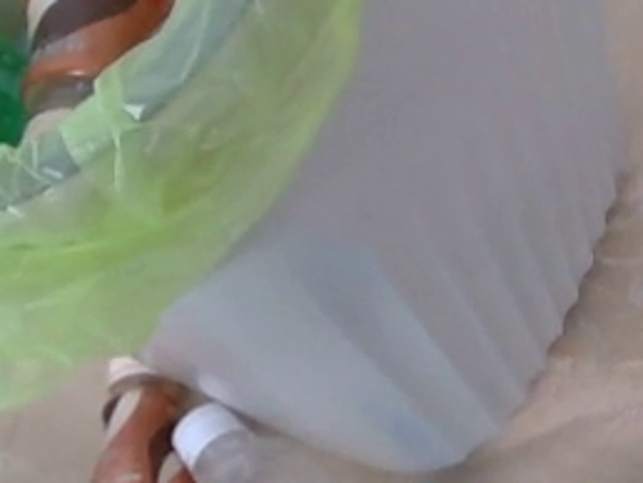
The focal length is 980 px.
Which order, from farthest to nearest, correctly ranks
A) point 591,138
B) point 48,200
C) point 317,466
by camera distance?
point 317,466 > point 591,138 > point 48,200

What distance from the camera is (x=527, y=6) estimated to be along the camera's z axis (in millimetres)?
268

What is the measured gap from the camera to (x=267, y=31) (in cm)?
16.6

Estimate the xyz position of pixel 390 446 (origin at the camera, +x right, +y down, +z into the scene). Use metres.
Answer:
(0.027, 0.080, 0.377)

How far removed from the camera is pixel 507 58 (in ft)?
0.880

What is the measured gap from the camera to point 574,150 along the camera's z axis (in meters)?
0.347

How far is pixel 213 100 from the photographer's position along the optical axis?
164 millimetres

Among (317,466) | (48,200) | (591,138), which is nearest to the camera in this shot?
(48,200)

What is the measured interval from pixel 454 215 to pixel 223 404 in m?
0.207

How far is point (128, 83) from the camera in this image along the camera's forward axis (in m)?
0.162

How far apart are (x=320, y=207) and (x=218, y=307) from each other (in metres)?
0.034

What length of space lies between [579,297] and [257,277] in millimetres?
253

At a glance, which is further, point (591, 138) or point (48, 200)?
point (591, 138)

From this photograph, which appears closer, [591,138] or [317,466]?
[591,138]

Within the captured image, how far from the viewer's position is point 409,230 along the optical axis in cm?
25.7

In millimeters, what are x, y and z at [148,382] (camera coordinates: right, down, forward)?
(-81, 67, 473)

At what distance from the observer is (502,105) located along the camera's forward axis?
275mm

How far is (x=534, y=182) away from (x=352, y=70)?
135 mm

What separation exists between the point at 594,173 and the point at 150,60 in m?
0.261

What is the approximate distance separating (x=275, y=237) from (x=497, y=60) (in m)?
0.089

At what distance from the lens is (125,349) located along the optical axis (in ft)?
0.585

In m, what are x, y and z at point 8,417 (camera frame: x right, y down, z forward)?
(-0.166, 0.094, 0.539)

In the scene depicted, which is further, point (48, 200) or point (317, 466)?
point (317, 466)
